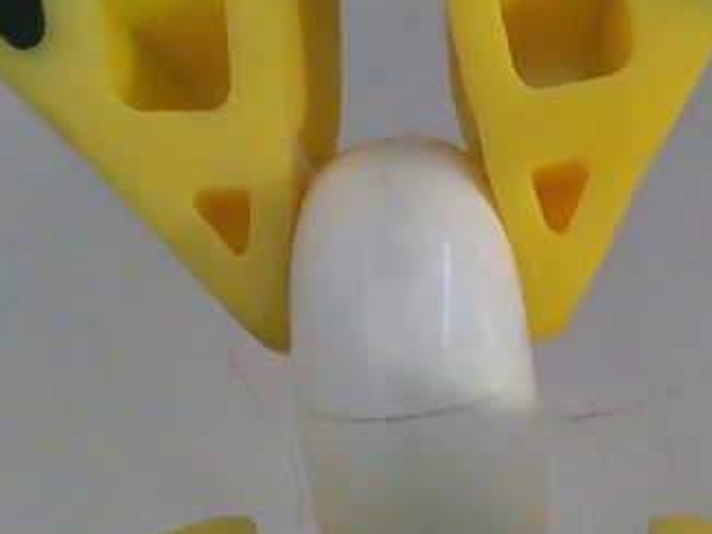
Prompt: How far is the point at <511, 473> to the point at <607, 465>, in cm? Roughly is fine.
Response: 25 centimetres.

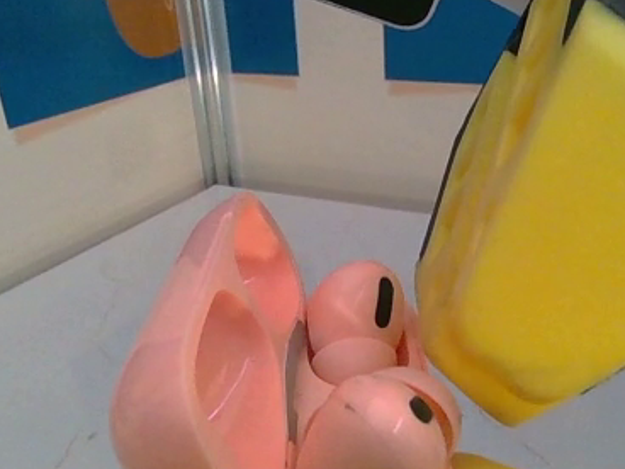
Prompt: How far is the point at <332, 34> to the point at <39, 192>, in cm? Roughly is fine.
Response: 35 centimetres.

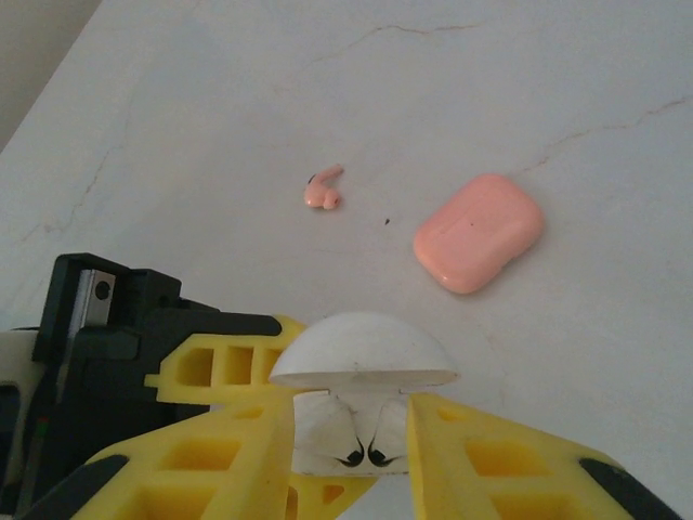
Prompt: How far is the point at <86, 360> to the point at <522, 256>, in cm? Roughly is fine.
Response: 19 centimetres.

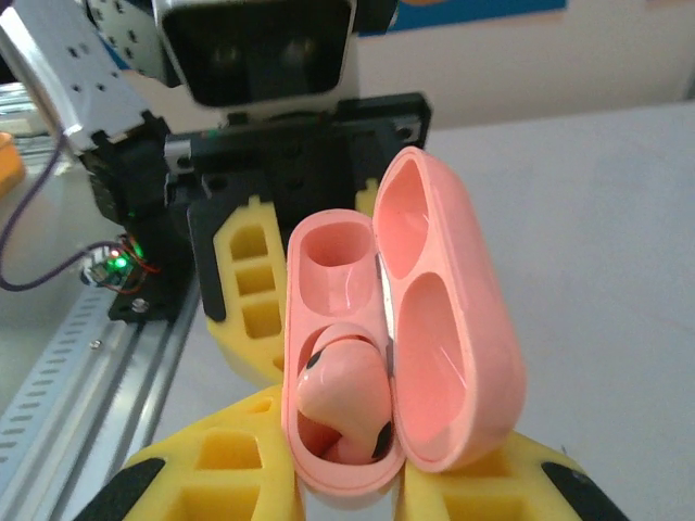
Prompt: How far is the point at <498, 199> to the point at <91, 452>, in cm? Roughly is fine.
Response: 45 centimetres.

